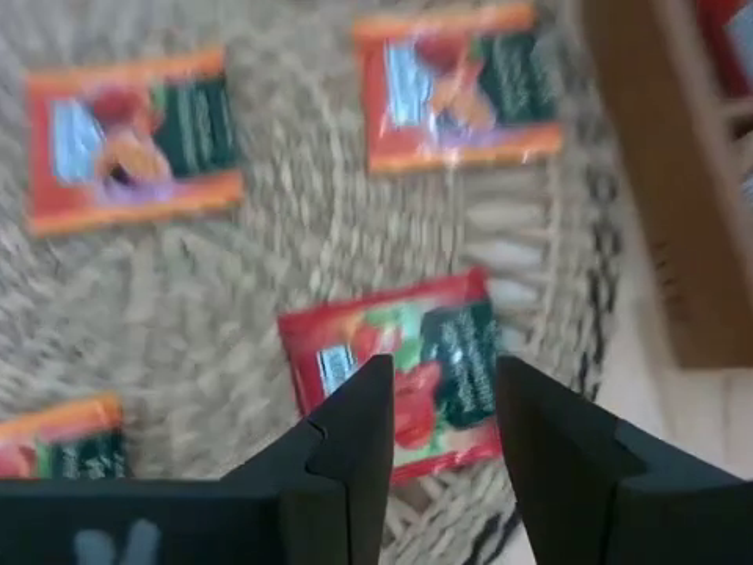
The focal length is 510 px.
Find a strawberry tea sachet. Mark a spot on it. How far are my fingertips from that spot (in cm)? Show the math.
Where the fingertips would meet: at (448, 371), depth ≈ 10.9 cm
Strawberry tea sachet: at (424, 322), depth ≈ 18.4 cm
Forward = object depth - fingertip depth = 18.4 - 10.9 = 7.5 cm
Right of the fingertips ≈ -0.1 cm
Down from the fingertips ≈ -0.5 cm
Total distance = √(forward² + right² + down²) = √(7.5² + (-0.1)² + (-0.5)²) = 7.5 cm
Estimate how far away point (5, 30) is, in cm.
20.4
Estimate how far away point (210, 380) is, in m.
0.18
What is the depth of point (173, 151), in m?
0.19
